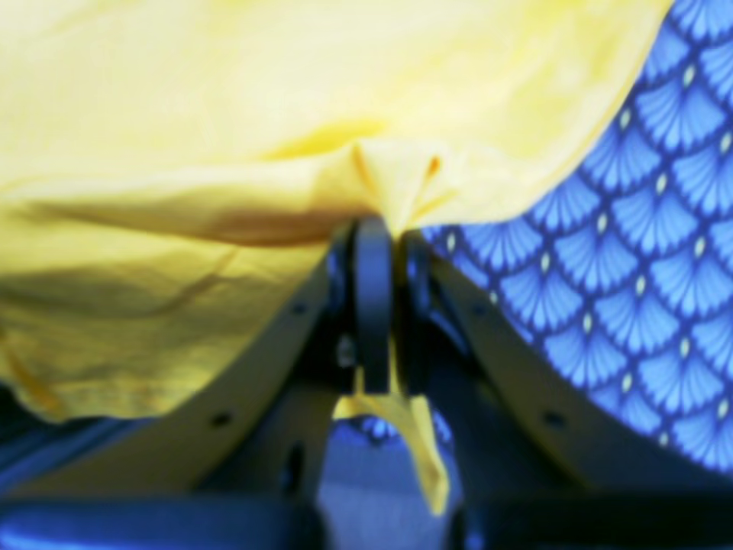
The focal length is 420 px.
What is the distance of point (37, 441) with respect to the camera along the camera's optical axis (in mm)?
305

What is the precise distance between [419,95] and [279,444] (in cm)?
12.8

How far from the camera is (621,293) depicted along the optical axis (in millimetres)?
161

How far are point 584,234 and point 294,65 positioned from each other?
127 millimetres

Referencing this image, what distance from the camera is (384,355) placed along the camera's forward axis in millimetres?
96

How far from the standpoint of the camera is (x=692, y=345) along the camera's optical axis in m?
0.160

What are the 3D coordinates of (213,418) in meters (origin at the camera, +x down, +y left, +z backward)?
(0.020, 0.021, -0.059)

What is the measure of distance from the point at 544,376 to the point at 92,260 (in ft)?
0.510

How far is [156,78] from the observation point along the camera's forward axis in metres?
0.157

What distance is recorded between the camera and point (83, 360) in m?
0.167

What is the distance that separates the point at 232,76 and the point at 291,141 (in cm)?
3.2

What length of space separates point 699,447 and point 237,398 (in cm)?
19.4

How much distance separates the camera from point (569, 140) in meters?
0.142

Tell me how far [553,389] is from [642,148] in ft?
0.451

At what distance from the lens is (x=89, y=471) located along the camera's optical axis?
0.050 m

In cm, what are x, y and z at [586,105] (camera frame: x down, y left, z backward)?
(-5.9, -7.7, -14.1)

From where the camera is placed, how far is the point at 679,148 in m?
0.153

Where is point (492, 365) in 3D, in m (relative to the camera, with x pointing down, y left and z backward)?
(0.015, -0.021, -0.067)
